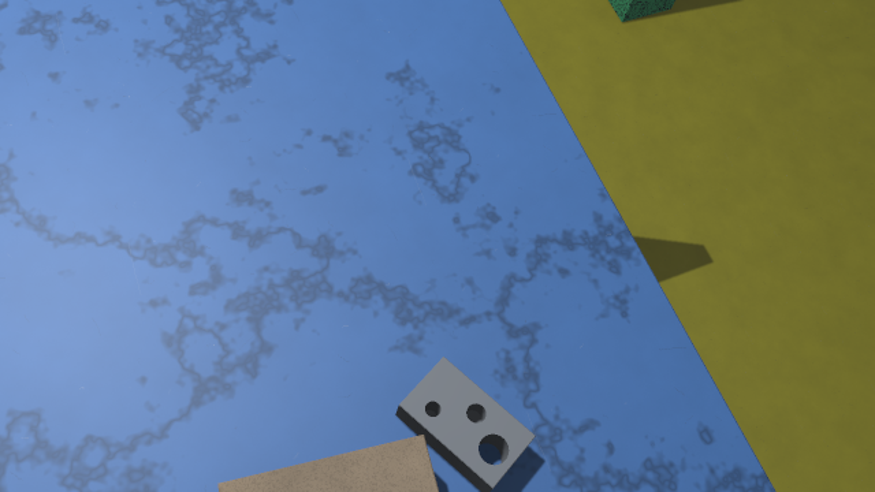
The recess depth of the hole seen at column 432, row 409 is 2.1 cm.
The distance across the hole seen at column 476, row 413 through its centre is 1.3 cm.
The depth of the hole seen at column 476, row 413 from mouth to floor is 1.6 cm.
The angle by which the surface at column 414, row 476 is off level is 0°.
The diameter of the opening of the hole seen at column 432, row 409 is 1.1 cm.
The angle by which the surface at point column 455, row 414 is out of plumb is 90°.
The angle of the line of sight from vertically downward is 27°.
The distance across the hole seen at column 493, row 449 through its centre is 2.0 cm.
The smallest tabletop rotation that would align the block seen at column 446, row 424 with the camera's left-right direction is 41°.
